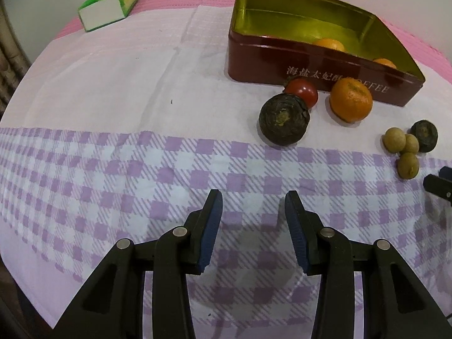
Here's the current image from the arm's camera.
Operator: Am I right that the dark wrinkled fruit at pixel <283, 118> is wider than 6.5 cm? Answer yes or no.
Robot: No.
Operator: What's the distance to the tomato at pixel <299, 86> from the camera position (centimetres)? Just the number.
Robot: 14.9
